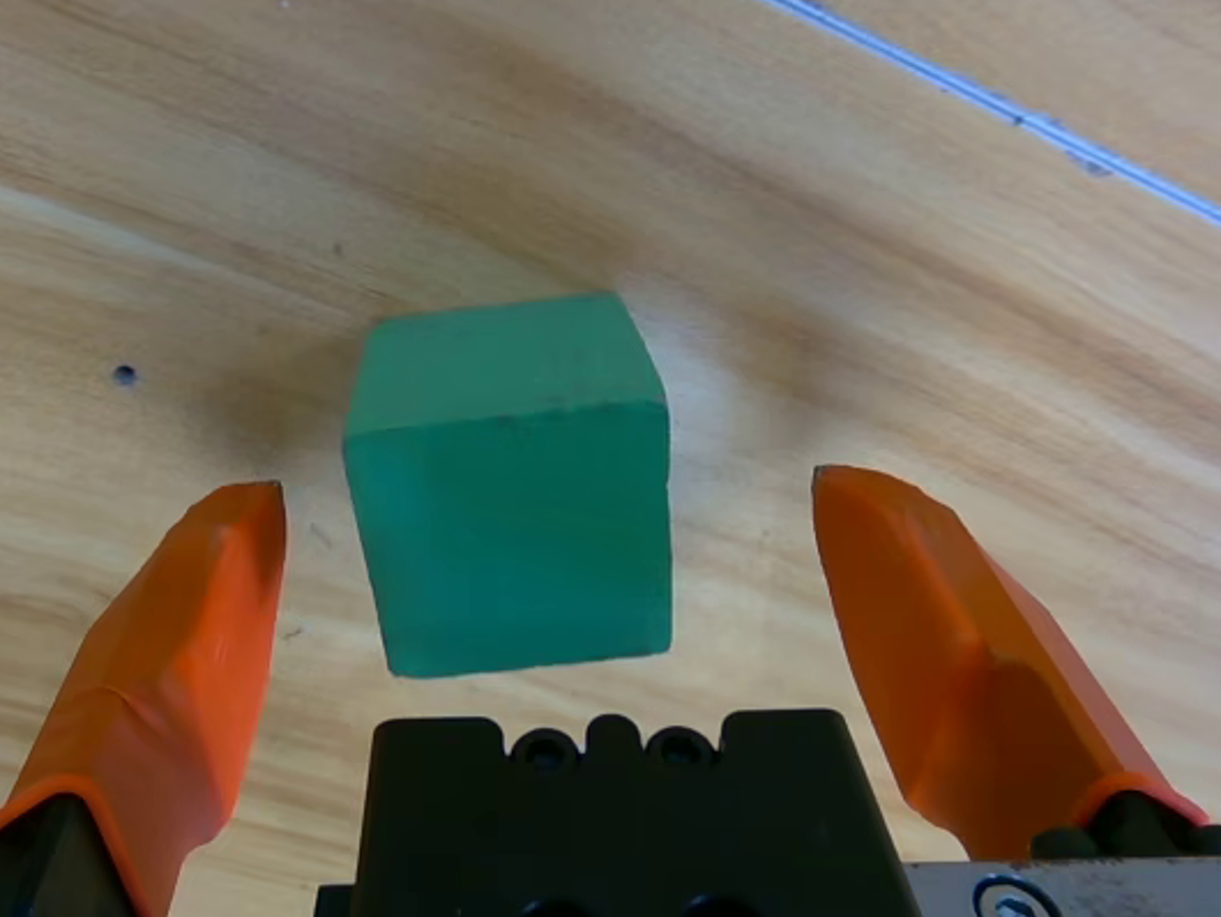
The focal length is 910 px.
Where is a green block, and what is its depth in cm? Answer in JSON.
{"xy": [505, 438], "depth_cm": 11.1}
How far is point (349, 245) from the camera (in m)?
0.139
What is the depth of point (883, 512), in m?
0.120
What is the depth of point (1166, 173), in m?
0.137
